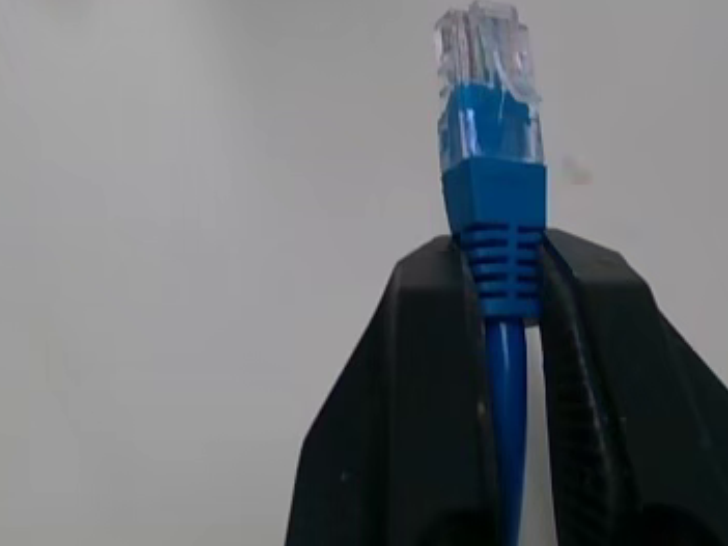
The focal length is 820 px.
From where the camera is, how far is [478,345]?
2.88 inches

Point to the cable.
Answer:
(488,133)

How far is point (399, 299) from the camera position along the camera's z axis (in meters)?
0.08

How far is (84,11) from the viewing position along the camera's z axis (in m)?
0.20

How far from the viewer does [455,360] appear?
71 millimetres

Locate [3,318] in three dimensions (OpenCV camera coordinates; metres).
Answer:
(-0.072, 0.009, 0.171)

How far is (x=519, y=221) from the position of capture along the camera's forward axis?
0.10 meters

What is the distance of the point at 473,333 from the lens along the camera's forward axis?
0.07 m

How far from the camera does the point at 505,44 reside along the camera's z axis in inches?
4.12

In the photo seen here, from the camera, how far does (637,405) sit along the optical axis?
0.07m
